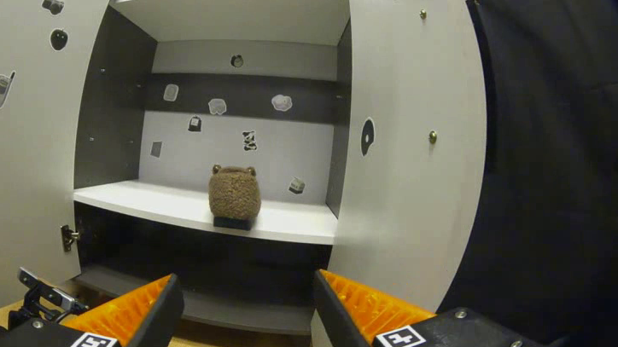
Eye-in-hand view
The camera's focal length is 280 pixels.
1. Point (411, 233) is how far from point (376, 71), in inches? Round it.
roughly 8in
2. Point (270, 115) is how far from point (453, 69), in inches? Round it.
roughly 23in
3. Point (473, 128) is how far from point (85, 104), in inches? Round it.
roughly 23in
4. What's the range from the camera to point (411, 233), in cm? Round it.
roughly 18cm
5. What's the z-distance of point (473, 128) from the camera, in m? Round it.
roughly 0.12m
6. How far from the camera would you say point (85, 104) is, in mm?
roughly 367mm
